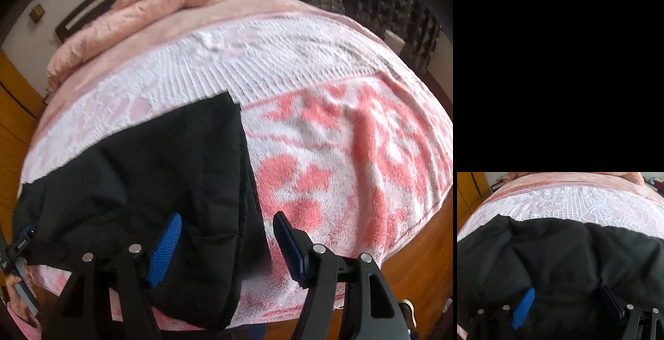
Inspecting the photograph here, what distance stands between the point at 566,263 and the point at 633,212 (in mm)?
274

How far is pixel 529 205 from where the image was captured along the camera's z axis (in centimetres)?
26.9

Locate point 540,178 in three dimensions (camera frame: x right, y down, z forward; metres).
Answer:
(-0.140, -0.513, 0.501)

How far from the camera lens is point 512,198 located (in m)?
0.34

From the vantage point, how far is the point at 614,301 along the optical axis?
0.08 meters

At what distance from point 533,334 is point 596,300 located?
81mm

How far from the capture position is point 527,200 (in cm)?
29.3

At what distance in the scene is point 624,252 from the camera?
0.365 feet

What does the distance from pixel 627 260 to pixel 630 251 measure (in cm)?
1.3

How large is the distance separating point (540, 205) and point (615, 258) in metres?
0.24

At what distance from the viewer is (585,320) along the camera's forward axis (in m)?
0.09

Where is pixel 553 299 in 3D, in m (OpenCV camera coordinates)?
(-0.008, 0.049, 0.107)

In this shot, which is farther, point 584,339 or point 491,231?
point 491,231

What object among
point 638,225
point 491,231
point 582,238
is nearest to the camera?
point 582,238

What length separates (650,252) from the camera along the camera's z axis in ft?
0.33

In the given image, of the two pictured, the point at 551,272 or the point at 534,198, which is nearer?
the point at 551,272

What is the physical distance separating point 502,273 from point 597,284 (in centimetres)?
11.9

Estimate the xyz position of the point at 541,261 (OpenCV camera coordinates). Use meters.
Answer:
(-0.023, 0.006, 0.121)

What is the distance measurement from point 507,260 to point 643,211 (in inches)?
15.92

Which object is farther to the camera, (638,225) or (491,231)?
(638,225)

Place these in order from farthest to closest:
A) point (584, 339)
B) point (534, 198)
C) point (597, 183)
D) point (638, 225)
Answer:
point (597, 183), point (534, 198), point (638, 225), point (584, 339)

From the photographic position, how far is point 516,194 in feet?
1.15

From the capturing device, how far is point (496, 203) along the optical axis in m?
0.34
